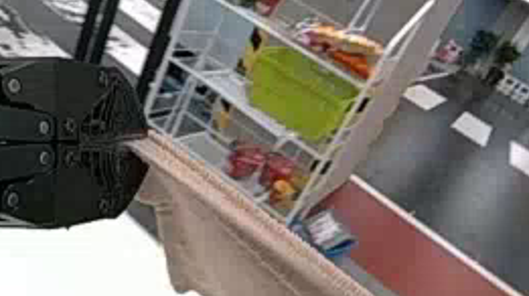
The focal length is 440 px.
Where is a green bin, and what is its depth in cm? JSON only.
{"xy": [298, 92], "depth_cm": 145.5}
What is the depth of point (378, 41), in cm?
199.6
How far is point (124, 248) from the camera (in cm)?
53.5
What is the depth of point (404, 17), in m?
1.926
